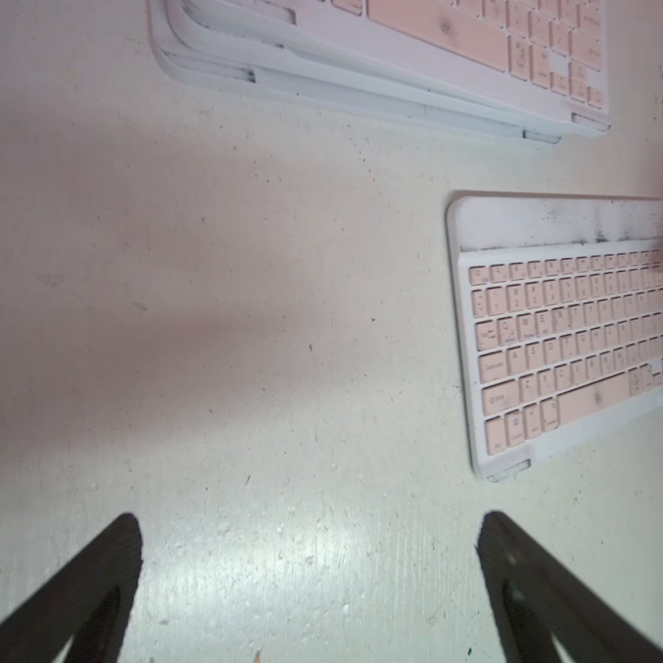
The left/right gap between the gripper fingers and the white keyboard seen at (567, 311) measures 17.1 cm to the right.
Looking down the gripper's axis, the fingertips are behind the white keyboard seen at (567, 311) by 16.1 cm.
